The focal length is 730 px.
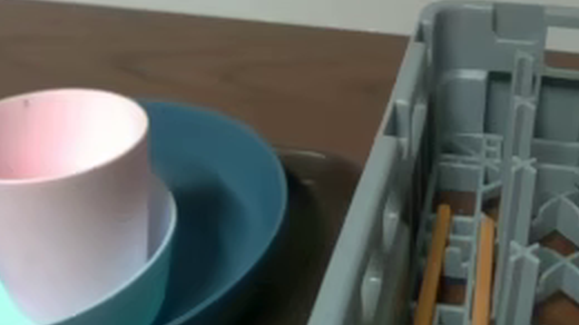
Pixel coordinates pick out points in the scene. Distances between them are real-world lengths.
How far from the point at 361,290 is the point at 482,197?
0.180 meters

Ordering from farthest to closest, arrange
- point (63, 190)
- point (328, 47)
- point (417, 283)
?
point (328, 47)
point (417, 283)
point (63, 190)

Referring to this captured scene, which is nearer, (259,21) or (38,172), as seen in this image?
(38,172)

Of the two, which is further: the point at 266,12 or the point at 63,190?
the point at 266,12

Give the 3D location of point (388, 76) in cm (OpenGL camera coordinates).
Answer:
(7.7, 6.5, -54.7)

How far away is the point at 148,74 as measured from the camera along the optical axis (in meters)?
0.570

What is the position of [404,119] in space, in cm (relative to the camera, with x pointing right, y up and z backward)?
(4.9, 1.8, -29.9)

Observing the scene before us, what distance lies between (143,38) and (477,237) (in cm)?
37.7

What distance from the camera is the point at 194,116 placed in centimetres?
41.0

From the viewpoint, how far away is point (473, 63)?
0.413 m

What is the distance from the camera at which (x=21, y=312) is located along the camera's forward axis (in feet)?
1.094

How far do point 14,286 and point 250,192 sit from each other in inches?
4.48

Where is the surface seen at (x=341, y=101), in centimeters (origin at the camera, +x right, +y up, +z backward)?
(3.9, 4.4, -51.9)

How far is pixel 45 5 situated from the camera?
70.1 centimetres

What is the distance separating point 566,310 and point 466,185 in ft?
0.344

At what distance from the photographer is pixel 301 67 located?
0.569m

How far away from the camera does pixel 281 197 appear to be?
339 mm

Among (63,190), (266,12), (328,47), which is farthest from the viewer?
(266,12)

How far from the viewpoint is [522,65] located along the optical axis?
400 millimetres

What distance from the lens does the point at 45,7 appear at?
701 millimetres

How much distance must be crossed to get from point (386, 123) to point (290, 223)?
12.4cm

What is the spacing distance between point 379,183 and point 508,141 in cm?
16.5

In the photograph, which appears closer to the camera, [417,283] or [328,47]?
[417,283]
